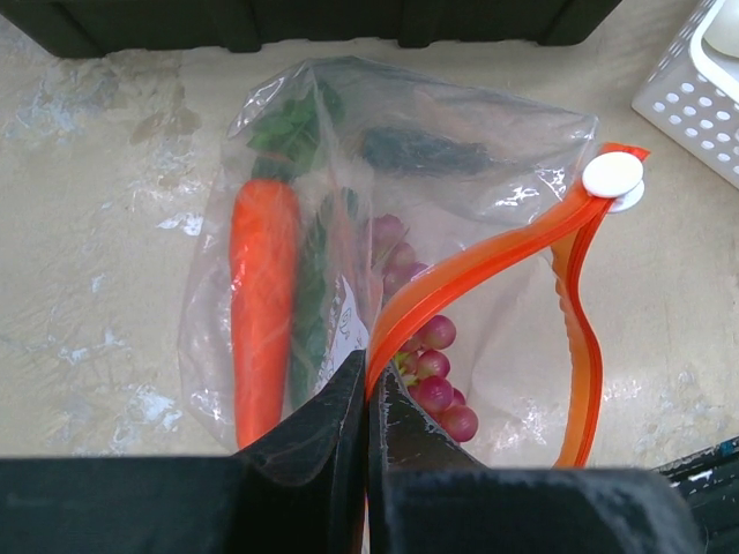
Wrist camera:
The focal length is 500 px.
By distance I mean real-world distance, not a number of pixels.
What distance is there between the spot at (x=51, y=439) and the spot at (x=328, y=329)? Roughly is fine.
Just about 19 centimetres.
Tell me how far into the scene the spot at (x=461, y=419) sits, measured from the camera. Roughly is fine.
That's 25 centimetres.
Could you estimate how far the spot at (x=36, y=245) is from the camera? Roughly is fine.
It's roughly 34 centimetres from the lens.
What's the camera's distance to the spot at (x=628, y=57)? Roughly is fine.
Looks like 37 centimetres.
